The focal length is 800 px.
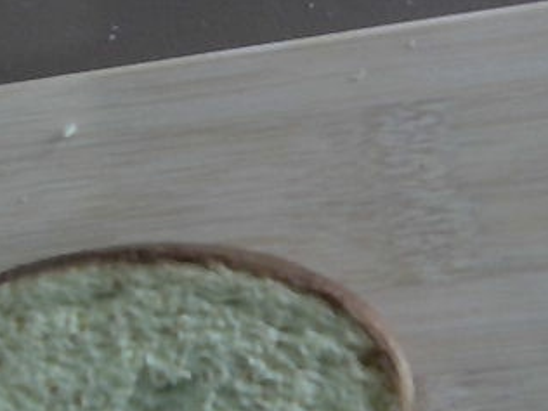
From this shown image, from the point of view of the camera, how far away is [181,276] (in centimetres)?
16.4

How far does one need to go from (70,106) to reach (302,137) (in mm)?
54

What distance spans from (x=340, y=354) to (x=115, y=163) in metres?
0.066

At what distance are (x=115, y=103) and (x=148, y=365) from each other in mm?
59

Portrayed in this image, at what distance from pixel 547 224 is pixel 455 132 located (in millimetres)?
27

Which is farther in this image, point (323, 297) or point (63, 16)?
point (63, 16)

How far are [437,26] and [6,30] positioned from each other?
107 mm

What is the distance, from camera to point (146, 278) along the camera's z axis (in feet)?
0.541

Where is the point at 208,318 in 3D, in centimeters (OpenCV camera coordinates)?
(-1.3, 2.3, 16.4)

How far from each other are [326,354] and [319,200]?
0.034 metres

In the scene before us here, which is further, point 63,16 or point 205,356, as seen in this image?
point 63,16

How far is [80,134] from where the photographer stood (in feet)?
0.604

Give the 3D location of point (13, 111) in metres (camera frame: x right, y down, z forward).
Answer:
(-0.060, -0.022, 0.186)

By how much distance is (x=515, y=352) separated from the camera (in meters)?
0.173

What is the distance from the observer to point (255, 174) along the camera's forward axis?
179mm

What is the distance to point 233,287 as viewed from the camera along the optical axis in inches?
6.44

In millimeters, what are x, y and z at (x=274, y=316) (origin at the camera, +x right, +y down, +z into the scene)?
(0, 22, 163)

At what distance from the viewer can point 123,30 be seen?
0.195m

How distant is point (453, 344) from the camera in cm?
17.4

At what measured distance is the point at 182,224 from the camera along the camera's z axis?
0.181 m
